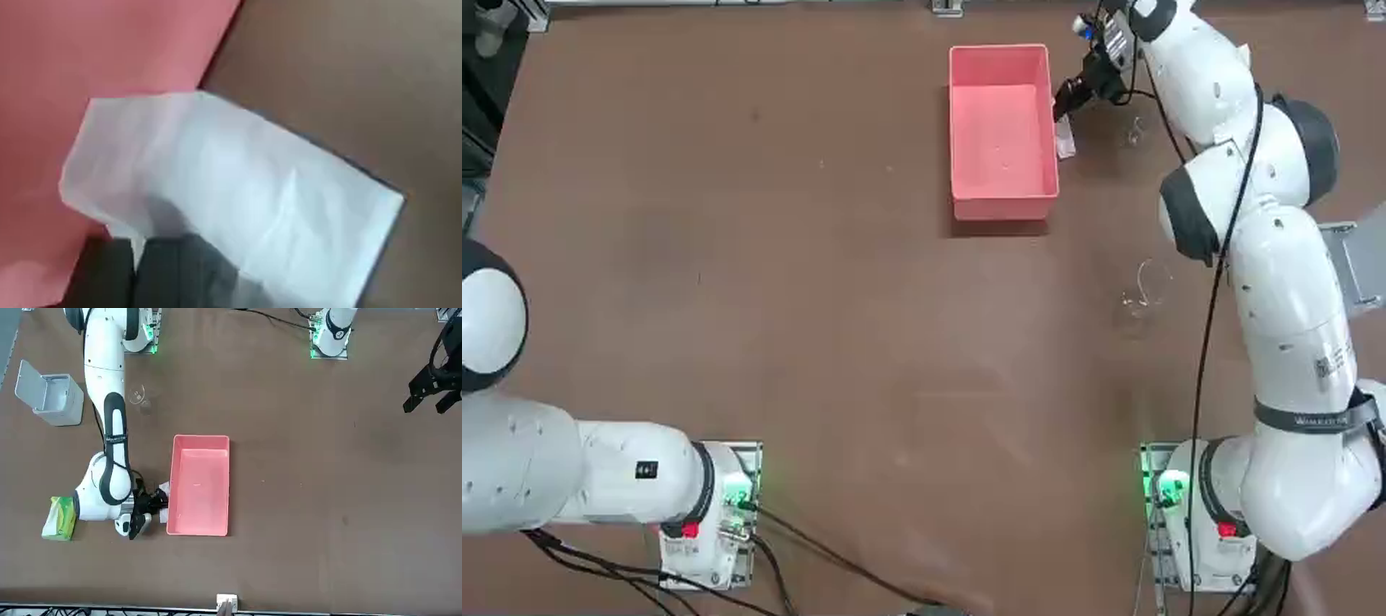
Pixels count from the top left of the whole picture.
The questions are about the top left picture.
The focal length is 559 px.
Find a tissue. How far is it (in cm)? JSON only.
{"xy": [247, 194], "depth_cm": 15.7}
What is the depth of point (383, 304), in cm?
13.8
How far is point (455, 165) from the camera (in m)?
0.129
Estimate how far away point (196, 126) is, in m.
0.167
